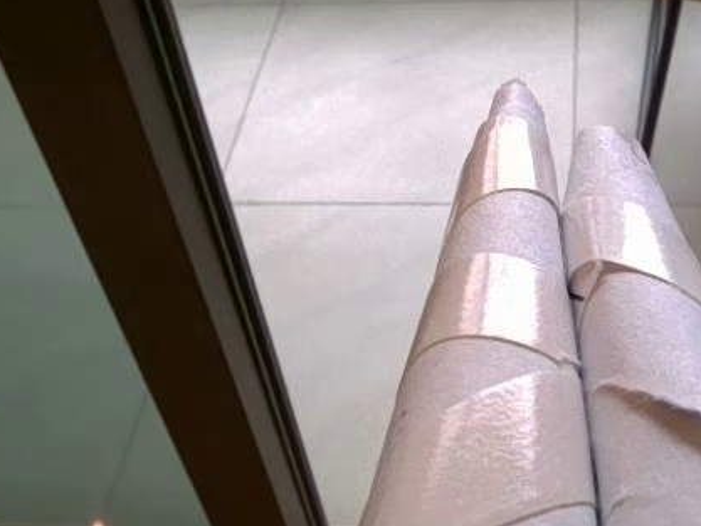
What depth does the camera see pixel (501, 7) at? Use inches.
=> It's about 82.8 inches away.
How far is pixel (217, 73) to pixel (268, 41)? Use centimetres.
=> Somewhere around 12.9 centimetres.
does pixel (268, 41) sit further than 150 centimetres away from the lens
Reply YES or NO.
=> YES
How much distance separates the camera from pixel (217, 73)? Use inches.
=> Pixel (217, 73) sits about 81.6 inches away.
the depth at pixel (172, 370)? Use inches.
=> That's 37.2 inches.
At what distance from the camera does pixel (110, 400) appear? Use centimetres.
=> The camera is 103.4 centimetres from pixel (110, 400).
